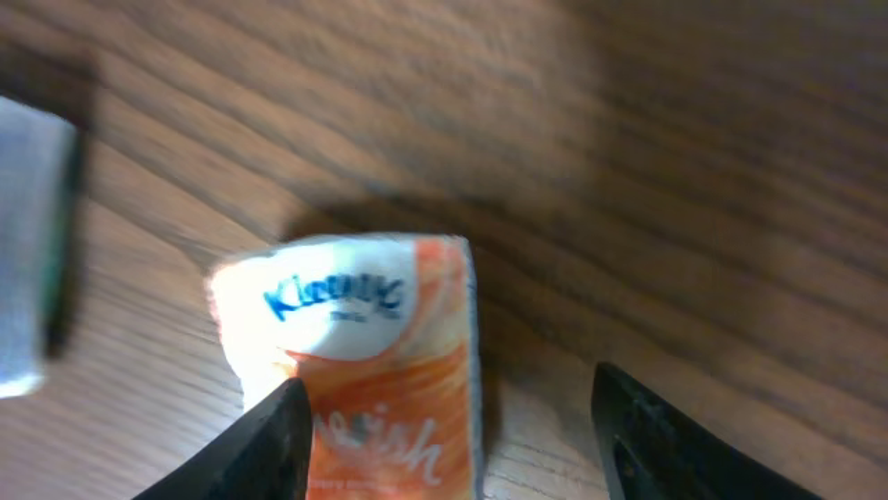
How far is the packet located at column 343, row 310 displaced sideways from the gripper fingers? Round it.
2 centimeters left
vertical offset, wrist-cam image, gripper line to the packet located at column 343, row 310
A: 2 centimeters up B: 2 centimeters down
A
